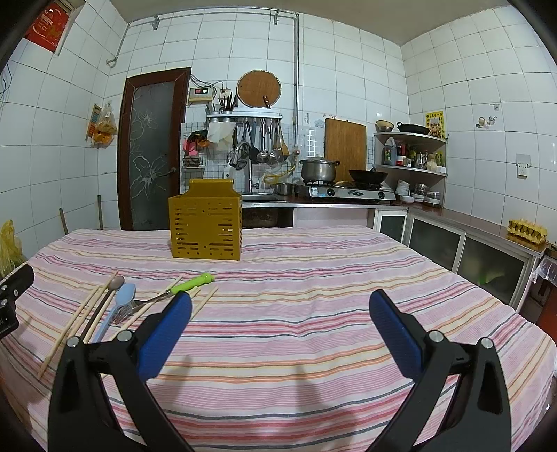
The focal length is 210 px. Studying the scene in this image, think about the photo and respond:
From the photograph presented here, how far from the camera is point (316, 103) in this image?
1.65 meters

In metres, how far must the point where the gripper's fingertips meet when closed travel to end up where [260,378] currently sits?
0.11

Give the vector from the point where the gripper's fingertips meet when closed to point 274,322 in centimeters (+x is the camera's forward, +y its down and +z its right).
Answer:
(11.9, 8.0, -0.8)

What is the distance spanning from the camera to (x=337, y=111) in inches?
66.85

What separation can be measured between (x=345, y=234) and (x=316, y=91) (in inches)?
63.51

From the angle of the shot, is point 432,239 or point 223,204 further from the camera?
point 432,239

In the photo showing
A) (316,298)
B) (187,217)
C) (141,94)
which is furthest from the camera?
(141,94)

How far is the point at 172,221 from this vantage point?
0.41 meters

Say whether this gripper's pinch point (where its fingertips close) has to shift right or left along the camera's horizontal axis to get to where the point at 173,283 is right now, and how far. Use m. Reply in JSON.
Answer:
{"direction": "left", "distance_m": 0.176}

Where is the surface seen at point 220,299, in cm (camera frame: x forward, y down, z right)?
(29.3, 10.3, -8.5)

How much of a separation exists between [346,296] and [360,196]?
47.58 inches

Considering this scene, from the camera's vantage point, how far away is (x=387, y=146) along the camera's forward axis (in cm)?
172.0

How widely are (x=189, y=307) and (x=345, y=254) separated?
0.41 meters

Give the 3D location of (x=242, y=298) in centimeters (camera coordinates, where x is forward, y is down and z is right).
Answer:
(30.1, 10.2, -5.4)

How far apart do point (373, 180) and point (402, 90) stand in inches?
55.66

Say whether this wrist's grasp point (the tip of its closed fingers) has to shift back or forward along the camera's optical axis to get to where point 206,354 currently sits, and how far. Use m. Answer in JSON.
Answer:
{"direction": "forward", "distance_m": 0.056}

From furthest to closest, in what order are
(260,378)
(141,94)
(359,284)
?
(141,94) → (359,284) → (260,378)

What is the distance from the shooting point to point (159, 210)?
5.375 feet

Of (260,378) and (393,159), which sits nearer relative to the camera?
(260,378)

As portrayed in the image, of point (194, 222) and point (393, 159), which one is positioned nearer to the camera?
point (194, 222)

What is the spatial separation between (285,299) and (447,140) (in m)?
2.10

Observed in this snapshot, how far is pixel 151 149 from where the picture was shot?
148.9cm

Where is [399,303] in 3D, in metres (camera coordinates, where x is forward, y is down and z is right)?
(0.272, 0.112, 0.180)

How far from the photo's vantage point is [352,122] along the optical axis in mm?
1746

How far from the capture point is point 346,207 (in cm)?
127.7

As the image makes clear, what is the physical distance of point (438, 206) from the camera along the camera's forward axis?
153.7 cm

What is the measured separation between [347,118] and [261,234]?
1685 millimetres
